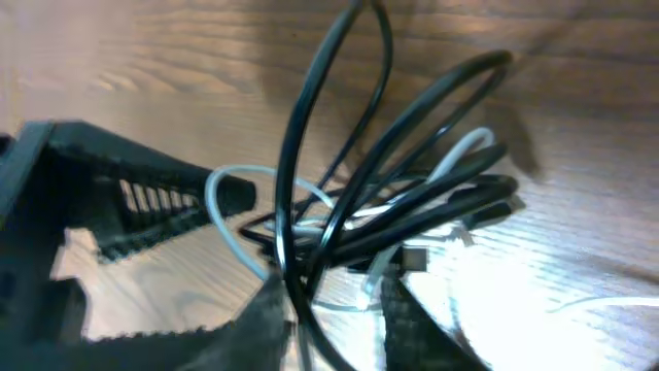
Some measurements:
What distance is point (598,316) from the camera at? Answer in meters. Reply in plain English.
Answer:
The distance from the camera to point (598,316) is 0.136 metres.
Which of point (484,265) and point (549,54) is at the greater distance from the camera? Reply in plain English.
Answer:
Given point (484,265) and point (549,54), the farther one from the lens is point (484,265).
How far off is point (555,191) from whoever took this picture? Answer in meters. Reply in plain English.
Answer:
The estimated depth of point (555,191) from the camera is 0.141 metres.
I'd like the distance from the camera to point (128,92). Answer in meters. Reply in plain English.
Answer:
The z-distance from the camera to point (128,92) is 0.364 metres.
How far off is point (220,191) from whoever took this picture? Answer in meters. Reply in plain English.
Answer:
Point (220,191) appears at a camera distance of 0.145 metres.
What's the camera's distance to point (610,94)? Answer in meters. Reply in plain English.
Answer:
From the lens, point (610,94) is about 0.127 metres away.
